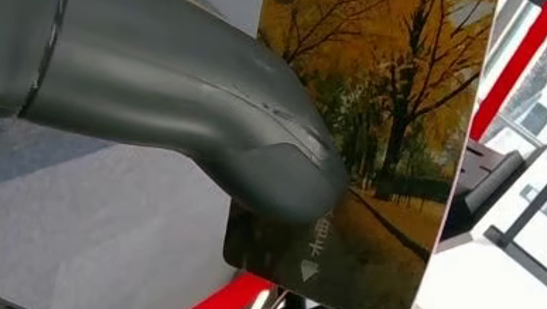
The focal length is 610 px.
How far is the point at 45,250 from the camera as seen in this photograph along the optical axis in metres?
2.196

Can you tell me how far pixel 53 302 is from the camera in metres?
2.453

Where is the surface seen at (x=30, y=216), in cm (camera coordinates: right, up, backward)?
(-76.9, -20.3, -200.8)

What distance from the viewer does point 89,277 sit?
2.572 m

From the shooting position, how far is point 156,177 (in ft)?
8.084

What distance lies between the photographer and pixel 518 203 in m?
4.171

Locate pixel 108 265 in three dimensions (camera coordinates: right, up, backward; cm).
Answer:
(-69.2, -47.6, -261.3)

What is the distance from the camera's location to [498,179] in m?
1.199

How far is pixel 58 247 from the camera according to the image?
2249 millimetres

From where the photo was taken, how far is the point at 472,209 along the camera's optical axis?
109.1 centimetres

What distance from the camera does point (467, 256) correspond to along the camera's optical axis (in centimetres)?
394.6
